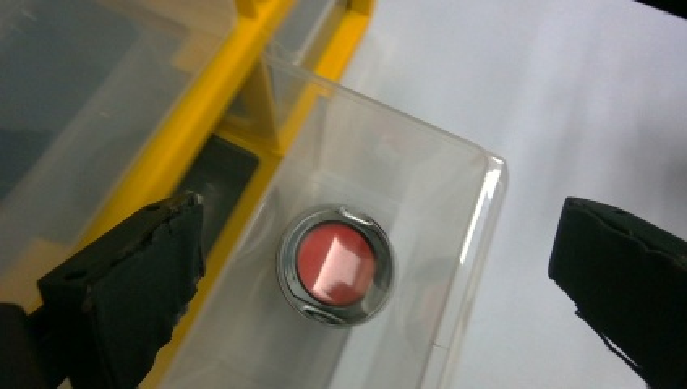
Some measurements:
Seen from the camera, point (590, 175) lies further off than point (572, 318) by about 3.5 centimeters.
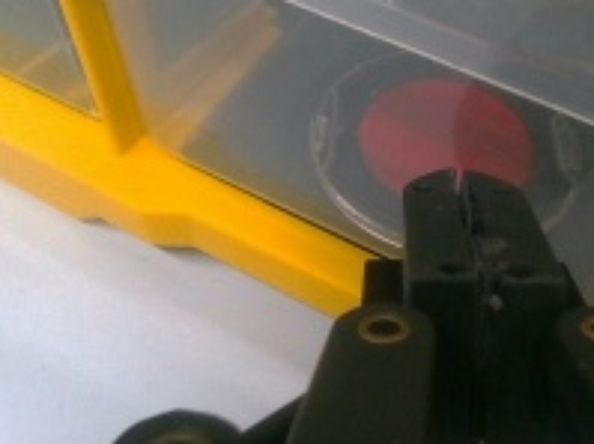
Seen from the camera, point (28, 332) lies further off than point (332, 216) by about 2.1 centimeters.
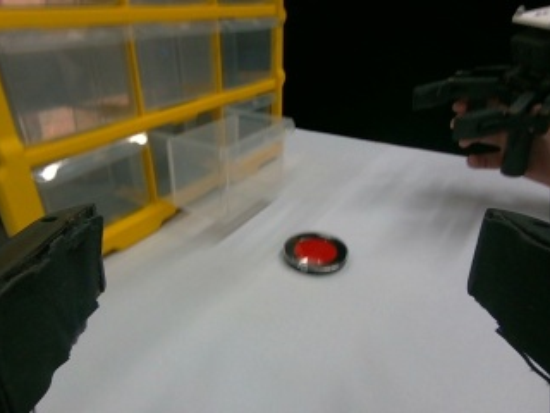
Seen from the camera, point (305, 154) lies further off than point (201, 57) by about 20.0 centimeters.
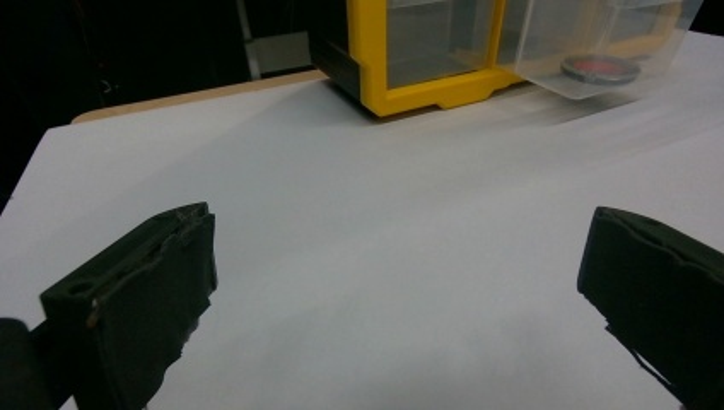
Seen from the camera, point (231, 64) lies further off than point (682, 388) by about 141.5 centimeters.
